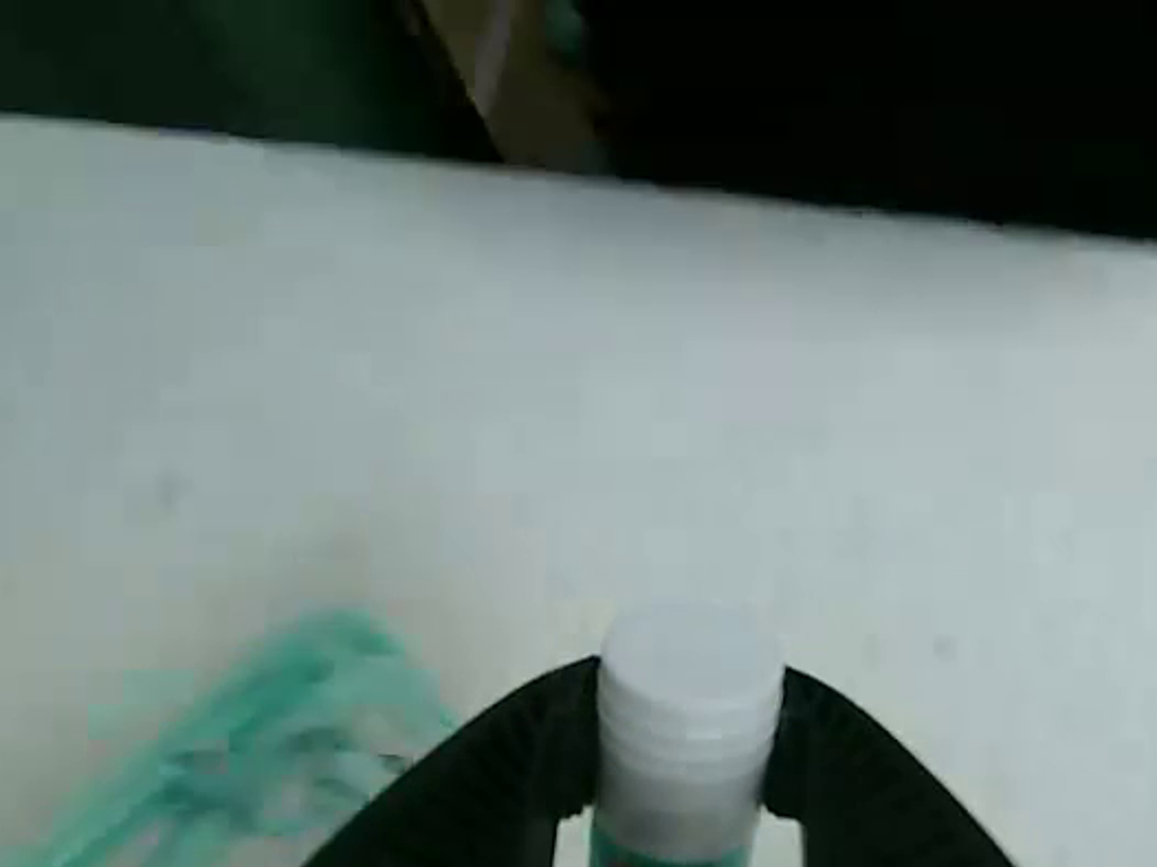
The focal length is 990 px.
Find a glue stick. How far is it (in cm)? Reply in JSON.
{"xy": [689, 676], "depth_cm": 12.3}
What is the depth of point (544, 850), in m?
0.107
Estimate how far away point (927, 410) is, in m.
0.430
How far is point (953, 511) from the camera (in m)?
0.409
